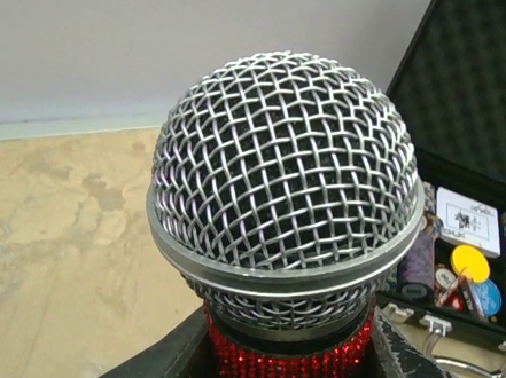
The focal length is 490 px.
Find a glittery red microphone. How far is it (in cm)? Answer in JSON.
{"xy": [286, 193], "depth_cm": 8.4}
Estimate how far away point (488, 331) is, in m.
0.516
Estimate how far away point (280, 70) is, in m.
0.092
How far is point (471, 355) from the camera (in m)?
0.534
